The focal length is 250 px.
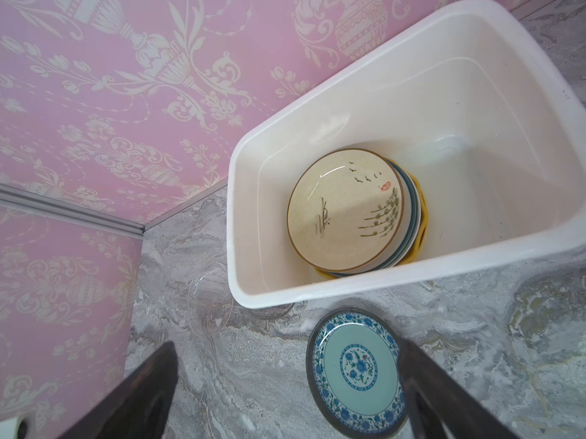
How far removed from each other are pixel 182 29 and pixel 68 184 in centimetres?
54.7

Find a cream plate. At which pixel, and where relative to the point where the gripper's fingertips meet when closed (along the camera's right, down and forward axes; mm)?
(345, 209), offset (84, -64, 288)

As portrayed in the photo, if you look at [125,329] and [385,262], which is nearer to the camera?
[385,262]

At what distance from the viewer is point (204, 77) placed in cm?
42.1

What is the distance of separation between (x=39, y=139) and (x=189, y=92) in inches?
13.83

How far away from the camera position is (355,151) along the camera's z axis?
37.4cm

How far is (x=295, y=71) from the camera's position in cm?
43.5

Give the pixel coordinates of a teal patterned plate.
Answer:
[354,372]

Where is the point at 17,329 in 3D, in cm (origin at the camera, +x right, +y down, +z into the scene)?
(-66.8, 24.9, 58.2)

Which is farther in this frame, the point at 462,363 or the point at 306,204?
the point at 306,204

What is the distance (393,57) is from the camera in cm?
27.1

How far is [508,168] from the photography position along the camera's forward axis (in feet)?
0.893

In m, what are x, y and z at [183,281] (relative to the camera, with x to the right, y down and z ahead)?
(-0.288, 0.152, 0.641)

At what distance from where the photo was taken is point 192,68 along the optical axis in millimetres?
405

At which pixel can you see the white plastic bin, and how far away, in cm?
(525,243), 16.4 cm

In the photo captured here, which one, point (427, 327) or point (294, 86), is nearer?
point (427, 327)

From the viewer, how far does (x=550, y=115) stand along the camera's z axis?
7.04 inches

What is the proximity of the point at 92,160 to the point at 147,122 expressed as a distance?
0.660ft

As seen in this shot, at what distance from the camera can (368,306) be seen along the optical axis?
0.379m

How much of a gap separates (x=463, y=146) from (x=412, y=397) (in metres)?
0.381
